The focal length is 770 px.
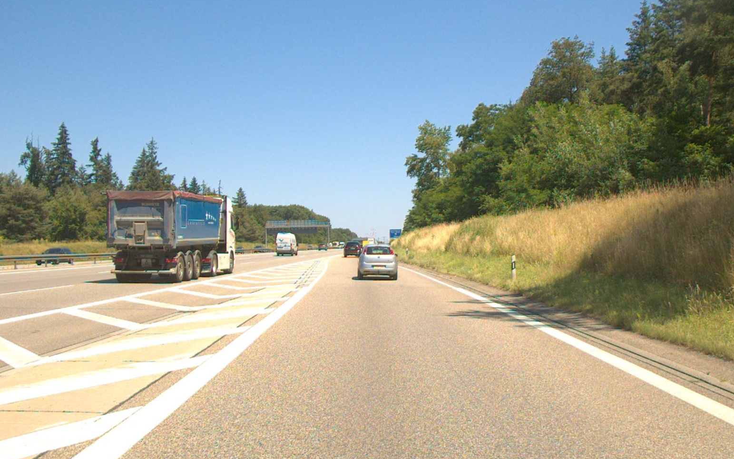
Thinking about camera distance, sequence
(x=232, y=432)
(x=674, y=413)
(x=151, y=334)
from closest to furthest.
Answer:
(x=232, y=432)
(x=674, y=413)
(x=151, y=334)

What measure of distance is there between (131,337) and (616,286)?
1163 centimetres

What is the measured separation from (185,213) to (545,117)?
46.2m

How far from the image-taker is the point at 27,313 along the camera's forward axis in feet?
56.1

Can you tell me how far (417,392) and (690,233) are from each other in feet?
39.7

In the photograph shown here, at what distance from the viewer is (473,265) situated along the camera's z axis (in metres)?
36.1

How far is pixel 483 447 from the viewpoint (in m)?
5.85

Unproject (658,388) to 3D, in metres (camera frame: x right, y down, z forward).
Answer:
(3.18, 1.65, 8.27)

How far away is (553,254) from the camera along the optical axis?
27167mm

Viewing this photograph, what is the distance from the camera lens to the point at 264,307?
18.8 meters

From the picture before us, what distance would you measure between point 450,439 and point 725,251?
1107 cm

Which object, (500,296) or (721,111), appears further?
(721,111)

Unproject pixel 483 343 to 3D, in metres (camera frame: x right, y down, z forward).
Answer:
(1.82, 1.70, 12.01)

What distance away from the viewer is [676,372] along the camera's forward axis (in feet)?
30.2

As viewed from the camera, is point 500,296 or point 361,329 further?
point 500,296

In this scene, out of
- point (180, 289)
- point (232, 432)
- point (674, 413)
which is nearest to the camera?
point (232, 432)

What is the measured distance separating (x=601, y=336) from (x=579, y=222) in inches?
612

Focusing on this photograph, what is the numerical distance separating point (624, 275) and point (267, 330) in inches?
401

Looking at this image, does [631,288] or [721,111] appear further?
[721,111]

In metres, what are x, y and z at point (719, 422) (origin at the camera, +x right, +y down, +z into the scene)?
(3.09, 1.61, 6.62)

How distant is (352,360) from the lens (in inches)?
402

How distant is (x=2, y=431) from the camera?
6.39 m

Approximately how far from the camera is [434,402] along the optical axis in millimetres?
7452
